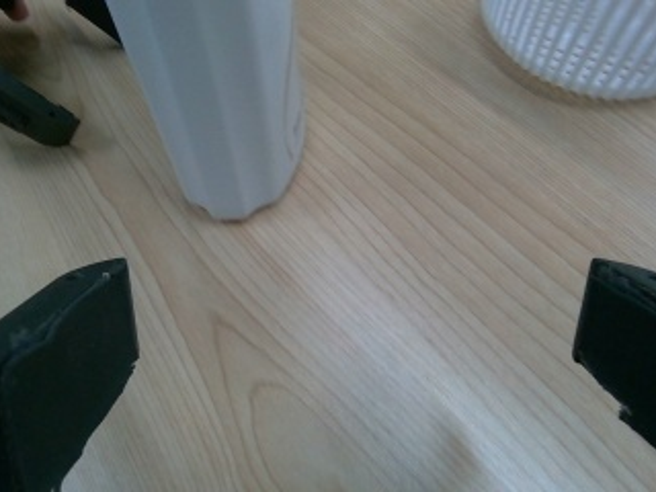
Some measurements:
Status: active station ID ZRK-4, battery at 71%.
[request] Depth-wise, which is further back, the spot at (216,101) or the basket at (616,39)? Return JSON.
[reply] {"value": "basket"}
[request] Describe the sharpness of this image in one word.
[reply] Blurry
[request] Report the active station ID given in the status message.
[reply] Station ZRK-4
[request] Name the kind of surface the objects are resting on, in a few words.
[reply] A light wood-grain tabletop.
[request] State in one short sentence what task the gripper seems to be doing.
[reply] The open gripper seems to be getting ready to pick up an object from the table.
